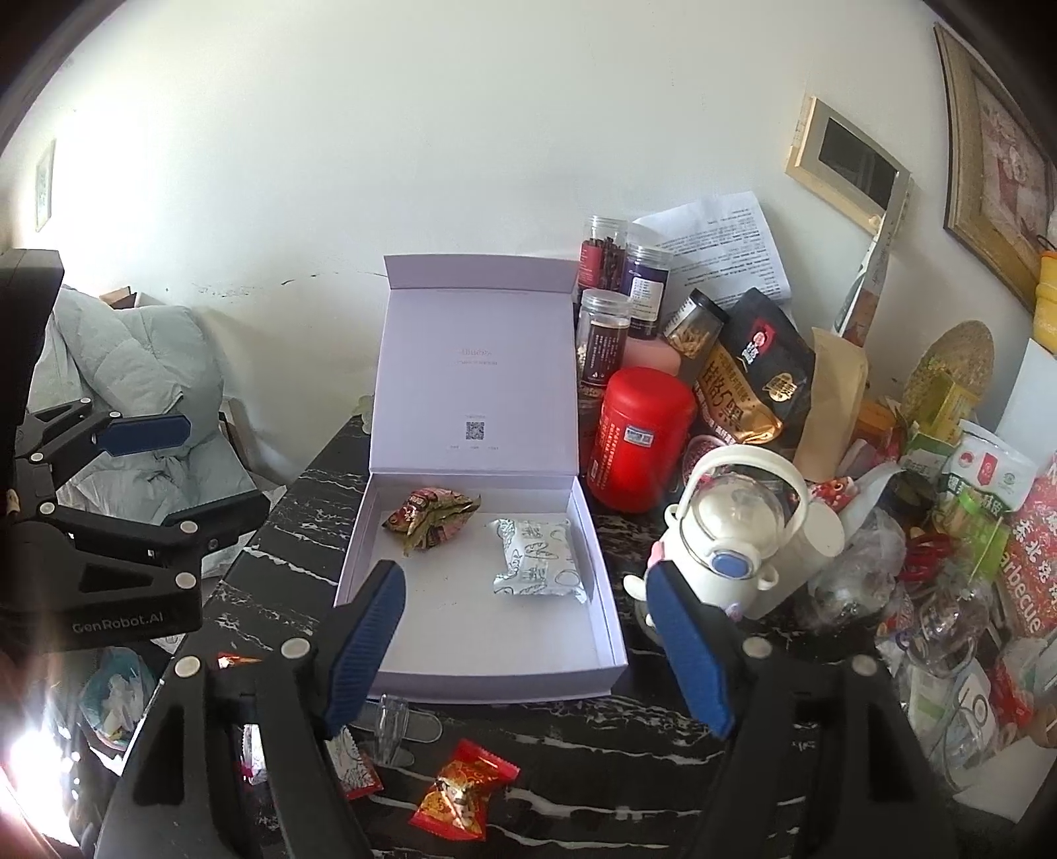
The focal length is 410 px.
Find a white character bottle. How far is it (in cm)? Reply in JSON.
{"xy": [740, 529], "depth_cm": 24.7}
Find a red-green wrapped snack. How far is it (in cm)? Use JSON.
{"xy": [430, 519], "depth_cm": 39.3}
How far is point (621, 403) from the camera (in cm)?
41.2
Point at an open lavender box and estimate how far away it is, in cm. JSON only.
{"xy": [604, 597], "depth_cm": 33.0}
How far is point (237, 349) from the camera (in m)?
0.70
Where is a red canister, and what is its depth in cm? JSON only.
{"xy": [638, 440], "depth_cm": 41.5}
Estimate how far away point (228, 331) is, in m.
0.68
